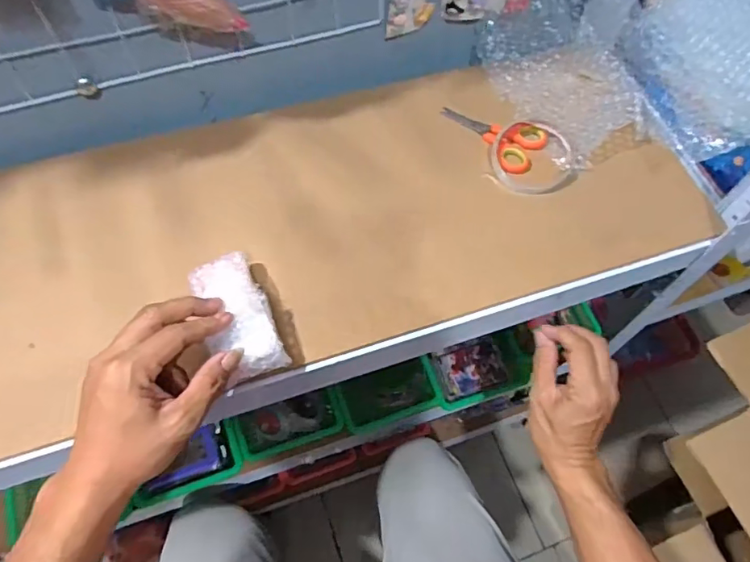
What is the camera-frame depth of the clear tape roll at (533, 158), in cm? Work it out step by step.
Opposite edges: (489, 159), (575, 159)
Real size across the view ≈ 9.0 cm
Apparent size = 575 - 489 = 86 px
Focal length ≈ 520 px
Distance from the camera = focal length · real size / apparent size = 520 · 9.0 / 86 = 54.4 cm
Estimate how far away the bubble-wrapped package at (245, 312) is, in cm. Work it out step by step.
Opposite edges: (213, 261), (259, 376)
Real size across the view ≈ 10.1 cm
Apparent size = √((259 - 213)² + (376 - 261)²) = 124 px
Distance from the camera = focal length · real size / apparent size = 520 · 10.1 / 124 = 42.4 cm
